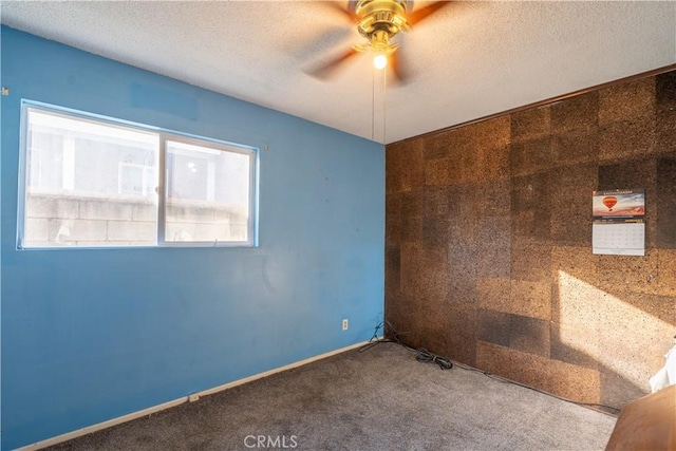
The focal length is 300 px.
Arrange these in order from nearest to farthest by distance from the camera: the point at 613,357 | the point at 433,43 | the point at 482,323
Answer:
1. the point at 433,43
2. the point at 613,357
3. the point at 482,323

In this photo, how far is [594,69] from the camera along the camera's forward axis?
6.64ft

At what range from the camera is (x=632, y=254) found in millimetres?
2105

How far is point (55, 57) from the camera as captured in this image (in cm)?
182

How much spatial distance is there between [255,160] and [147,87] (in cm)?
93

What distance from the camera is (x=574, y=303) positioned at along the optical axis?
7.70 ft

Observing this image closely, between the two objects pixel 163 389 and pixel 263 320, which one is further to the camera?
pixel 263 320

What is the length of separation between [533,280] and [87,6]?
137 inches

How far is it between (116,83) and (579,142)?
3.38 metres

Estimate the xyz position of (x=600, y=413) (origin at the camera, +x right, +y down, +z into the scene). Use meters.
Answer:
(1.89, 1.36, 2.17)

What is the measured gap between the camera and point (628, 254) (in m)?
2.12

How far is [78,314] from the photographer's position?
187 cm

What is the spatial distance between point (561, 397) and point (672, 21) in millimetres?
2557

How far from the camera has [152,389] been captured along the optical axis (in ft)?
7.00

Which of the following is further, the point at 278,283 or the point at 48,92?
the point at 278,283

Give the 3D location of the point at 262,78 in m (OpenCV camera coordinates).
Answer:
(-0.56, -1.08, 2.22)

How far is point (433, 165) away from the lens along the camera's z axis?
3.29 meters

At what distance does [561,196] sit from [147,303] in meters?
3.23

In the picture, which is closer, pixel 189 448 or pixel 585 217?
pixel 189 448

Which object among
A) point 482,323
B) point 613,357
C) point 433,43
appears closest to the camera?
point 433,43

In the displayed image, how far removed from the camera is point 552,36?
170 centimetres

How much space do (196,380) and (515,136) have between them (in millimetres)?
3353

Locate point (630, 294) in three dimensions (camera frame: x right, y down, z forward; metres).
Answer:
(2.05, 0.48, 2.12)
